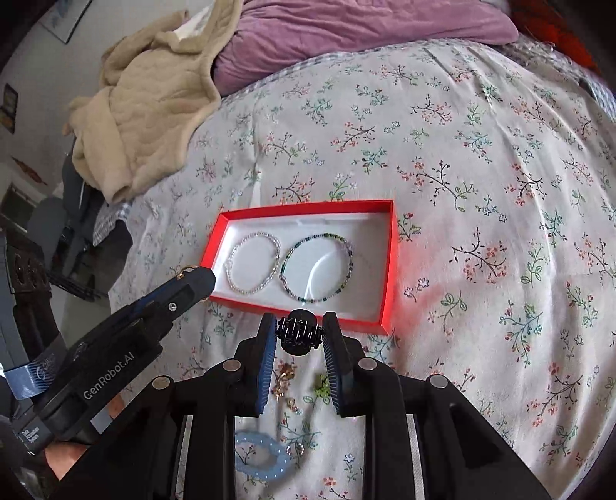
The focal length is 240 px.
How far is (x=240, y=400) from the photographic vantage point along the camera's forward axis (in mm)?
65

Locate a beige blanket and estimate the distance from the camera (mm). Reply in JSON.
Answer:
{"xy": [154, 96], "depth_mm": 515}

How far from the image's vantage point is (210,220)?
336 millimetres

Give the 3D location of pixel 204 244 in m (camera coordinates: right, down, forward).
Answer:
(-0.140, -0.022, 0.324)

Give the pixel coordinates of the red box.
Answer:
[308,309]

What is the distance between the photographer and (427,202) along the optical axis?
203mm

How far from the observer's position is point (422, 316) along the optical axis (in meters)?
0.168

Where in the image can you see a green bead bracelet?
[317,269]

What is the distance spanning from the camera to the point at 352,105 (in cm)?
27.7

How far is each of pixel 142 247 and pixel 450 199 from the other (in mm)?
598

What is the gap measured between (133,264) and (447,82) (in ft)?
2.329

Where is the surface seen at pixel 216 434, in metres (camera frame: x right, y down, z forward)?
(-0.022, 0.047, 0.048)

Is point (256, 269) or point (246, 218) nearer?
point (256, 269)

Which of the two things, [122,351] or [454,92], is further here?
[454,92]

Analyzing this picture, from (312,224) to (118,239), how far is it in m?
1.007

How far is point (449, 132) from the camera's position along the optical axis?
0.687ft

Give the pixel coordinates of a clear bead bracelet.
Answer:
(254,265)

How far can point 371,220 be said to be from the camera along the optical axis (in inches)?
7.18

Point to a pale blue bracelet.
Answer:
(261, 455)

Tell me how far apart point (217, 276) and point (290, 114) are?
0.263 meters

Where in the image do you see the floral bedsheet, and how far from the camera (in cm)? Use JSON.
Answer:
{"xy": [481, 192], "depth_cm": 17.7}

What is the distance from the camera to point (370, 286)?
0.167m

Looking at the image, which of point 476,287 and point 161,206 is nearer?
point 476,287
